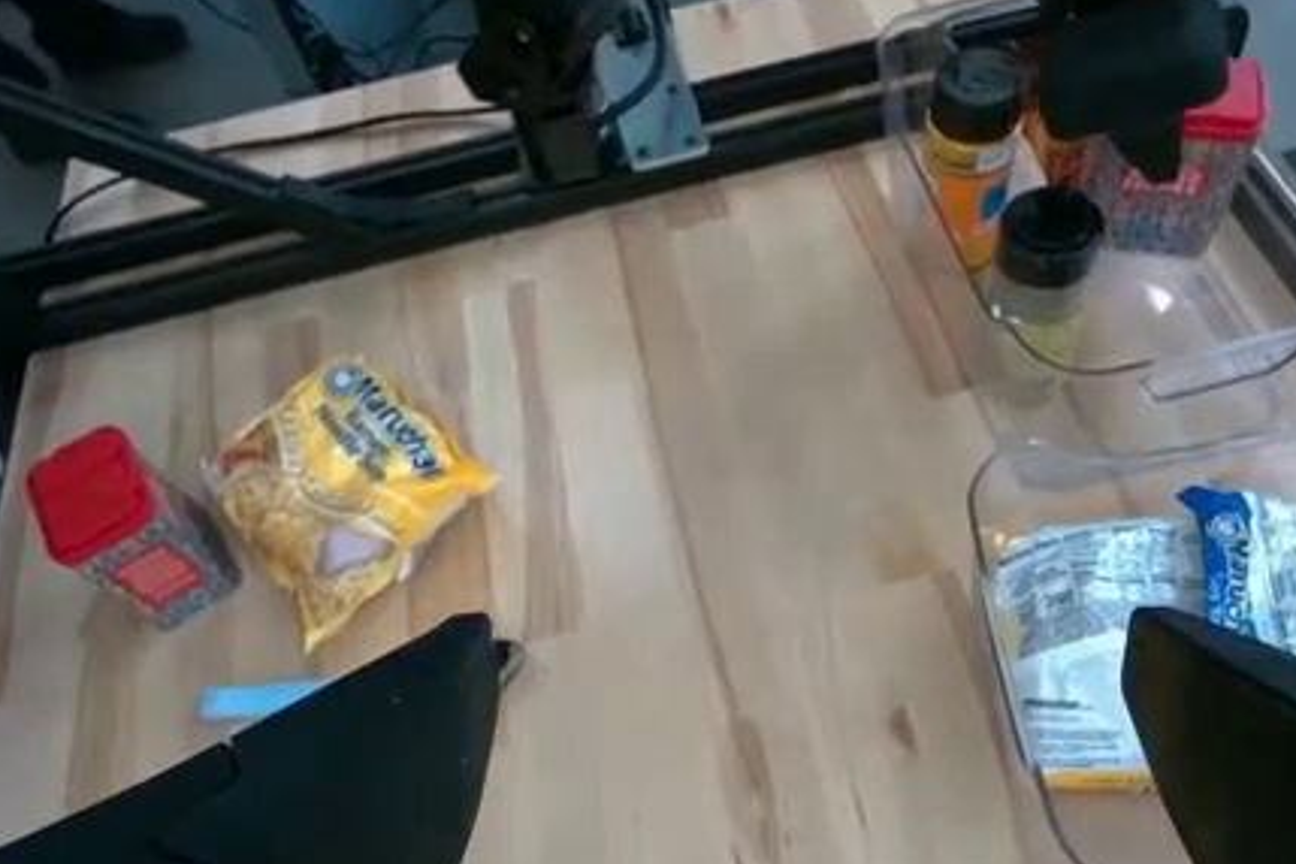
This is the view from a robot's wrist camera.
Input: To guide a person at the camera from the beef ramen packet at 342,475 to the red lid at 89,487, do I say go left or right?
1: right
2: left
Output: 2
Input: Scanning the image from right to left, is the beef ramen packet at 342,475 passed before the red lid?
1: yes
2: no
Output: 1
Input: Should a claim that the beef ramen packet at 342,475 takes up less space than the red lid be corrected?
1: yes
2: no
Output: 1
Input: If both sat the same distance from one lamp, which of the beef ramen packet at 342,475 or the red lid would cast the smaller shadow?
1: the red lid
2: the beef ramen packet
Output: 1
